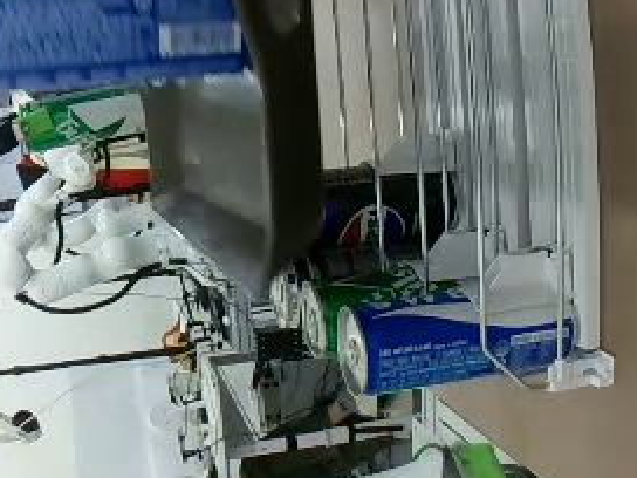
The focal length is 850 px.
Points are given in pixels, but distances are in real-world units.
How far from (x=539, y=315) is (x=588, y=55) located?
149mm

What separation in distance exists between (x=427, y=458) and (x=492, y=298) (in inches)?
27.15

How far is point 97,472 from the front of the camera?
4.033m

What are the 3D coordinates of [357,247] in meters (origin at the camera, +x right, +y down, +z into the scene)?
(0.029, 0.006, 0.627)

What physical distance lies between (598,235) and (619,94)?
83mm

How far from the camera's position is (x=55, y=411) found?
4001 mm

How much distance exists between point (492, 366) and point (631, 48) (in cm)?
19.2

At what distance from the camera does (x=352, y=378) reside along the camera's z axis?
0.486 m

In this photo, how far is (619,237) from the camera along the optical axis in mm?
449

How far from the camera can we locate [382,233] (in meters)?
0.627

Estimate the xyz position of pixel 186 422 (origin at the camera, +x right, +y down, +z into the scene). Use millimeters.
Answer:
(-484, 679, 3050)

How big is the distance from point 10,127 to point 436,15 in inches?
16.11

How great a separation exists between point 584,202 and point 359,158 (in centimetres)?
41.0

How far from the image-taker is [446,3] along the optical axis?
606 millimetres

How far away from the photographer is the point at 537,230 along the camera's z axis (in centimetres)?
52.1

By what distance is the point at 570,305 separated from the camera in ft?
1.575

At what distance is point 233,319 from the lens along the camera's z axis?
9.798ft

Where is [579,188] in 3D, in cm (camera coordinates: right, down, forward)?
(15.0, -2.9, 47.0)
